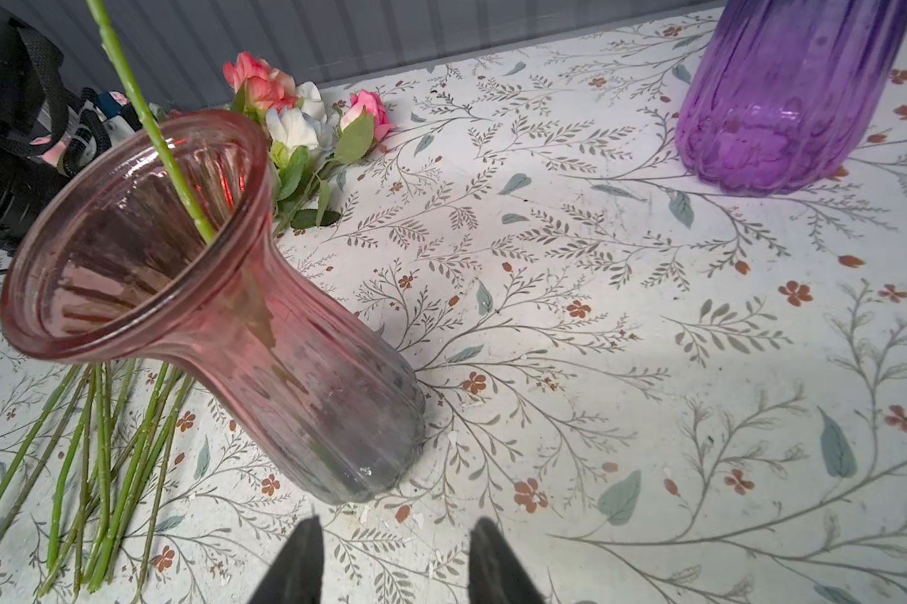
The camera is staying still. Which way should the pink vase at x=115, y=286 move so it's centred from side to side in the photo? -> right
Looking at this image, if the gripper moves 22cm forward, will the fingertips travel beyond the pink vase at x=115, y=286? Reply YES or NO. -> YES
